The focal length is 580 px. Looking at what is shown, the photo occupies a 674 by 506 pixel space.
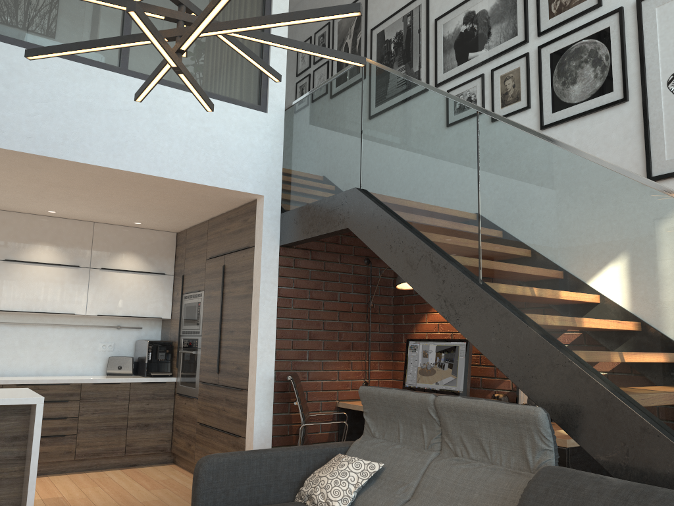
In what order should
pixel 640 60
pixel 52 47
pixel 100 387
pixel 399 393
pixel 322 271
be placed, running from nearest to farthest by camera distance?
pixel 52 47
pixel 399 393
pixel 640 60
pixel 322 271
pixel 100 387

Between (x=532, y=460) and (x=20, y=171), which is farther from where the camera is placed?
(x=20, y=171)

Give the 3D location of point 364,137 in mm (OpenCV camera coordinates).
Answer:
(191, -790, 3992)

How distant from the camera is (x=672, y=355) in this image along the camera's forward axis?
85.8 inches

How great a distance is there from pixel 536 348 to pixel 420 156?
138cm

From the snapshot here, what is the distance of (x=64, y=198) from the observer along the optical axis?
500cm

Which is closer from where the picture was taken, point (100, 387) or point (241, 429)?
point (241, 429)

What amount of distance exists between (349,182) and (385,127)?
49 centimetres

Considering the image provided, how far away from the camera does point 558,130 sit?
4072mm

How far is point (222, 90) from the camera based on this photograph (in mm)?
4682

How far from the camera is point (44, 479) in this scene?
201 inches

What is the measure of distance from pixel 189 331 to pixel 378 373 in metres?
1.97

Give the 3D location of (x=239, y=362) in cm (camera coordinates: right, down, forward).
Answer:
(-80, 90, 478)

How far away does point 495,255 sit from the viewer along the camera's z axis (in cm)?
293

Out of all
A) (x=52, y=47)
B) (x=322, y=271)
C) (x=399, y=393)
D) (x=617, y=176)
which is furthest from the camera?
(x=322, y=271)

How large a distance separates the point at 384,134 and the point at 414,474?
6.87 ft

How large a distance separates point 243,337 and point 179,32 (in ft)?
11.0

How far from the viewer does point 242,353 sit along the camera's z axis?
475 centimetres

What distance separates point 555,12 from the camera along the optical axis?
13.7 ft

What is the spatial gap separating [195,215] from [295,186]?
1.32 metres

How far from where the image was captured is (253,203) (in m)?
4.88

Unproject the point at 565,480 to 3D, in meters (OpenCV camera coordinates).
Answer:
(0.85, 0.85, 2.18)

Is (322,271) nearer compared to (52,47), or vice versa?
(52,47)
